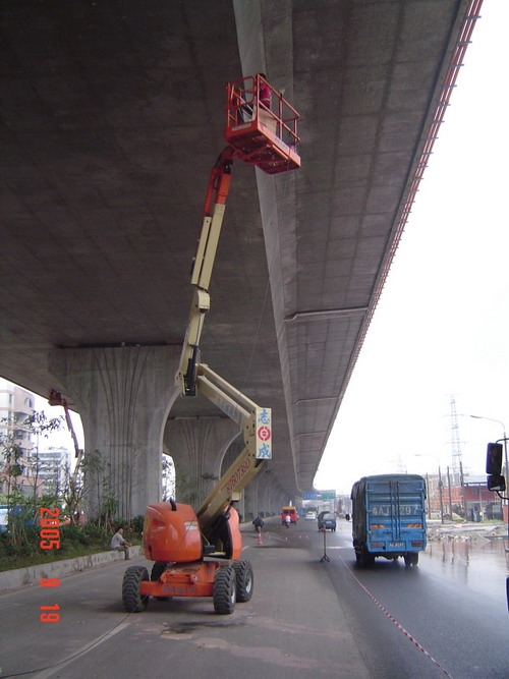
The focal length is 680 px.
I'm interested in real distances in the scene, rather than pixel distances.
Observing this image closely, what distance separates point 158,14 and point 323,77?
4443mm

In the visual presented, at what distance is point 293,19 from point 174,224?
6.52m

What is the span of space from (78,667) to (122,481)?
2142cm

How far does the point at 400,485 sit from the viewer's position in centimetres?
2103

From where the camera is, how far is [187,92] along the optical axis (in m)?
12.1

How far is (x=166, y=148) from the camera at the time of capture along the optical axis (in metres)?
13.9

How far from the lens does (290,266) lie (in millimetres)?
23422

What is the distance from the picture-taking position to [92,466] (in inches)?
1056

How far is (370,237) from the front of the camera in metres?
22.1

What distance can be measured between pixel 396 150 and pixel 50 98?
8.44 meters

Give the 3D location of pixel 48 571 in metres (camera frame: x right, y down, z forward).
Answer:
(-5.10, 5.74, 16.89)

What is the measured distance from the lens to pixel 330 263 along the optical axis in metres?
23.6

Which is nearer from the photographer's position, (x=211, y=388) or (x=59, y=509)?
(x=211, y=388)

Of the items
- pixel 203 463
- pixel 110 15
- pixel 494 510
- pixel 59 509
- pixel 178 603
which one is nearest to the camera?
pixel 110 15

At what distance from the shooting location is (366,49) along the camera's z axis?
13.2 meters

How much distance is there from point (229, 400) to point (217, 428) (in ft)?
129

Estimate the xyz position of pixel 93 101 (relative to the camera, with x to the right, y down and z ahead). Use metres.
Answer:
(-2.89, -4.27, 12.26)

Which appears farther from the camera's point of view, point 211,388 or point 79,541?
point 79,541

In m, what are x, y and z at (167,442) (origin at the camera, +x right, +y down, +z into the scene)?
(-6.86, 8.10, 53.84)

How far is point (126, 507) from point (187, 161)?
712 inches

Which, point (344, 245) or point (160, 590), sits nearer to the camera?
point (160, 590)

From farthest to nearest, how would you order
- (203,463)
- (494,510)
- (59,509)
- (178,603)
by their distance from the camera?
(494,510)
(203,463)
(59,509)
(178,603)

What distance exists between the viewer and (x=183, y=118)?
42.2 ft
